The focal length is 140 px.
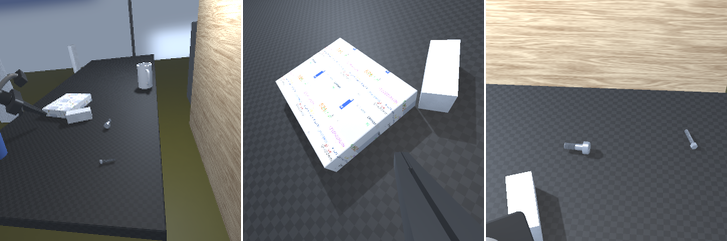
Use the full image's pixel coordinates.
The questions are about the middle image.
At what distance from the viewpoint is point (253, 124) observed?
23.2 cm

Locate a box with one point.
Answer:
(344, 101)

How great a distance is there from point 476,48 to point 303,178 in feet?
0.98

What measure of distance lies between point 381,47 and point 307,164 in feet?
0.73

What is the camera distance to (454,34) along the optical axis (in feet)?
0.74

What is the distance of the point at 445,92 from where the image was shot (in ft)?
0.48

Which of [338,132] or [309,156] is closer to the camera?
[338,132]

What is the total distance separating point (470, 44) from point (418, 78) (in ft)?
0.33

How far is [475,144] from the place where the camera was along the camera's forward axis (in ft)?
0.49

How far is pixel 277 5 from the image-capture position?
452mm

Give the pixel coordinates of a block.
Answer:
(441,76)

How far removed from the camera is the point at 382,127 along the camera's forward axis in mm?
162

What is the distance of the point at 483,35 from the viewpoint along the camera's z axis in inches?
8.27

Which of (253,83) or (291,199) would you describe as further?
(253,83)

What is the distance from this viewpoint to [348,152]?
151 mm

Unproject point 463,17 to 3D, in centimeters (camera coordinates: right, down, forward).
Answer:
(17.3, -17.8, 23.8)

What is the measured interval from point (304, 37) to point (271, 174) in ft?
0.98

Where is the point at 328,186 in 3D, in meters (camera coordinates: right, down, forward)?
(-0.039, 0.074, 0.162)
